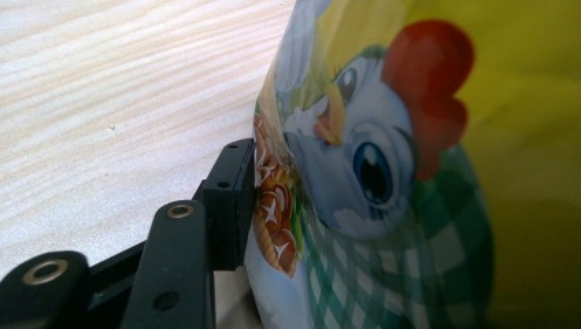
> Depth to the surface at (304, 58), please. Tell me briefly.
I'd say 7.3 cm.
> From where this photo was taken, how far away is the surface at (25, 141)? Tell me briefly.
Approximately 10.9 cm.
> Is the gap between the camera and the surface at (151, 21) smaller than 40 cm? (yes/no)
Yes
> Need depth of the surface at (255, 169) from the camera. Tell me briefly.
10.7 cm or so.
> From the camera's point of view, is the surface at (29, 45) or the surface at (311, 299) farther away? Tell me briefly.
The surface at (29, 45) is more distant.
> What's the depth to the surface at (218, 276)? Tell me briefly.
Somewhere near 10.1 cm.
